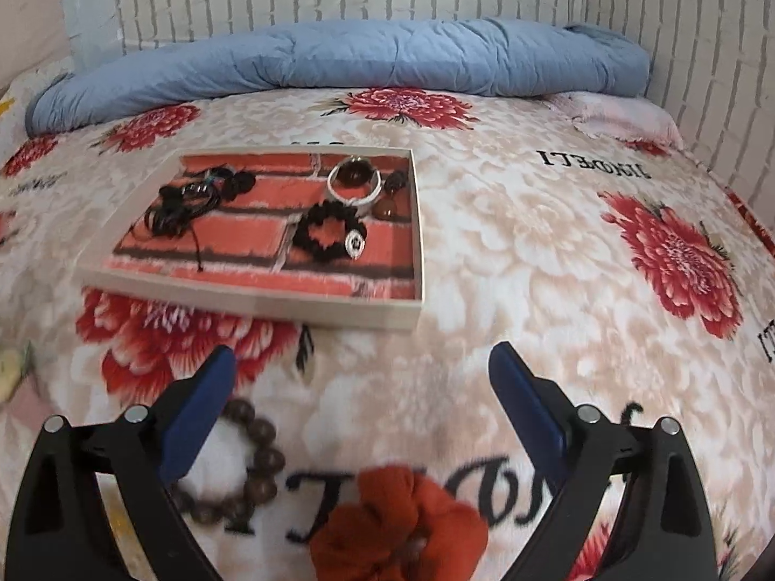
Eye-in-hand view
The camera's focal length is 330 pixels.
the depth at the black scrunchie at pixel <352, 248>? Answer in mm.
290 mm
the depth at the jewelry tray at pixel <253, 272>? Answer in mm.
280 mm
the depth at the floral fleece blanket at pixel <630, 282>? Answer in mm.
261 mm
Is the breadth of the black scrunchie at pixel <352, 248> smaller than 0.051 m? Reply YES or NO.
NO
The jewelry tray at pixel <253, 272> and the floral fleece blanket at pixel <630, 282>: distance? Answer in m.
0.375 m
